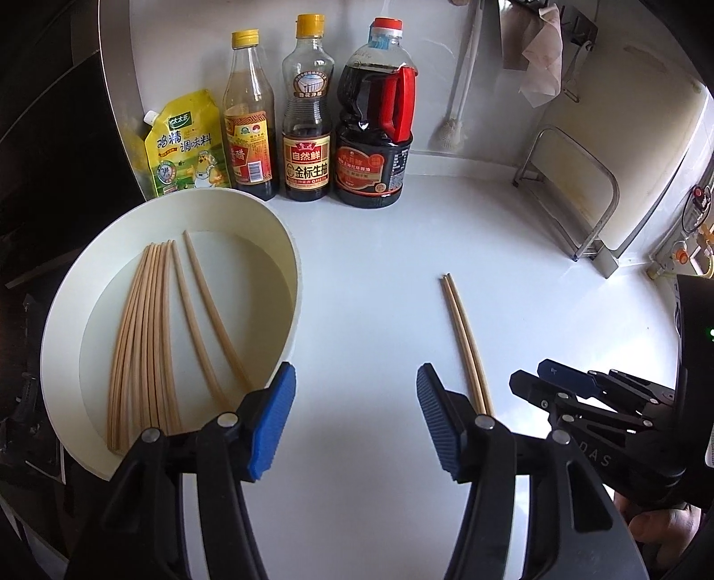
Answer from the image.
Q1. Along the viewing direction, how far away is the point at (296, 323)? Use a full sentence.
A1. The camera's distance to the point at (296, 323) comes out to 16.9 cm.

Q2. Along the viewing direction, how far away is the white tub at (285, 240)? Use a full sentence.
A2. The camera's distance to the white tub at (285, 240) comes out to 22.0 cm.

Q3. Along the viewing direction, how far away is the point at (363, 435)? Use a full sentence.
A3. The camera's distance to the point at (363, 435) comes out to 20.4 cm.

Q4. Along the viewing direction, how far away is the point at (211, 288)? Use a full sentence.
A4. The camera's distance to the point at (211, 288) comes out to 24.4 cm.

